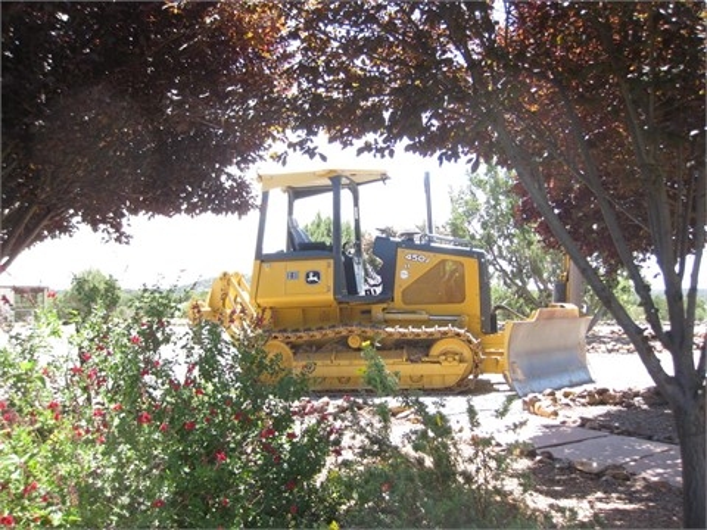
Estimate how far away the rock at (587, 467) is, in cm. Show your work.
Opposite edges: (573, 462), (604, 469)
Actual span: about 23.0 cm
Apparent span = sqrt((604 - 573)^2 + (469 - 462)^2) = 32 px
Focal length: about 700 px
Distance = focal length * actual span / apparent span = 700 * 23.0 / 32 = 503.1 cm
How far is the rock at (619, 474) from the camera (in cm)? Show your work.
Opposite edges: (605, 471), (631, 476)
Actual span: about 19.0 cm
Apparent span = sqrt((631 - 605)^2 + (476 - 471)^2) = 26 px
Distance = focal length * actual span / apparent span = 700 * 19.0 / 26 = 511.5 cm
